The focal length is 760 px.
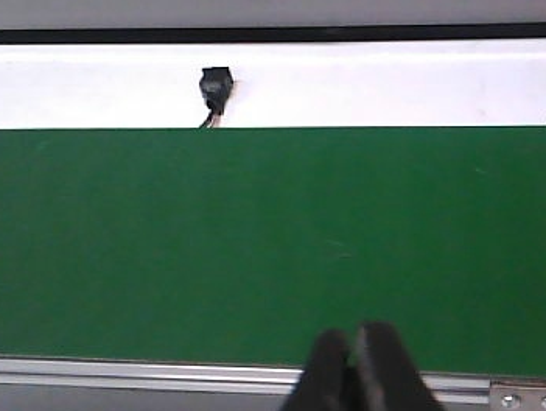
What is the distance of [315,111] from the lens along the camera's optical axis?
532mm

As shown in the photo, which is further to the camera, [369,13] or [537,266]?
[369,13]

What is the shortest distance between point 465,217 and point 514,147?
0.053 meters

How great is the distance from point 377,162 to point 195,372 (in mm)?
139

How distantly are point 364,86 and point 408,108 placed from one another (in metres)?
0.041

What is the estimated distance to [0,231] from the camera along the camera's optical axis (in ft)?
1.338

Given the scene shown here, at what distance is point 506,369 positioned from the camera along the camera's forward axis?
29.8 cm

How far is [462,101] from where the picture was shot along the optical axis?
0.510m

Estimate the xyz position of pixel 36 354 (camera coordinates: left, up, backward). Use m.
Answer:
(0.102, -0.065, -0.351)

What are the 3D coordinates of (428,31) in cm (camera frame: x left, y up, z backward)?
(-11.9, 13.4, -57.4)

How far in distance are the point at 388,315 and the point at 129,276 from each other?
12.5 centimetres

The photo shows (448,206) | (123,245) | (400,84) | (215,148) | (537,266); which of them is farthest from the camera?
(400,84)

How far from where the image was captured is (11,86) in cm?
61.6

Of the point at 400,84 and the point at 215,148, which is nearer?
the point at 215,148

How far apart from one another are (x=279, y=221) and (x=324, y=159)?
4.6 centimetres

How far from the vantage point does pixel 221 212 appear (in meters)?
0.388

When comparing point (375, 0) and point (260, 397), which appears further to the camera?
point (375, 0)

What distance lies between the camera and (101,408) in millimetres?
370

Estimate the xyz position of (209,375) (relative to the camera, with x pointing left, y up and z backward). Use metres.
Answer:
(0.027, -0.072, -0.333)

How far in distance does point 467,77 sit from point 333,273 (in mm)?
243

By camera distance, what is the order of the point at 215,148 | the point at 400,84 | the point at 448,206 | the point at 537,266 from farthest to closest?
the point at 400,84 → the point at 215,148 → the point at 448,206 → the point at 537,266

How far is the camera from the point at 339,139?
0.407m

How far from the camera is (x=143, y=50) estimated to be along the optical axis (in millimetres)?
620
